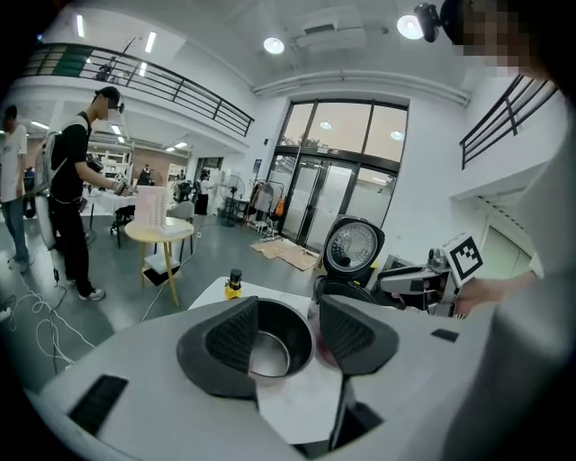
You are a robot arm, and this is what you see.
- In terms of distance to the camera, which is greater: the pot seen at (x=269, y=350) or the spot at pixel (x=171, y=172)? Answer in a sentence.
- The farther one is the spot at pixel (x=171, y=172).
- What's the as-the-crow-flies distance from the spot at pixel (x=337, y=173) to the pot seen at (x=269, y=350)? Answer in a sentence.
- They're about 355 cm apart.
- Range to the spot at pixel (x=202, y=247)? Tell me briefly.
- About 216 cm from the camera.
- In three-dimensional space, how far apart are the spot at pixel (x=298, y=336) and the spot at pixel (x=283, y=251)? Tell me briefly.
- Best guess: 268 cm.
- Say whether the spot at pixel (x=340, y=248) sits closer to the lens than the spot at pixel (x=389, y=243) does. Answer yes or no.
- yes
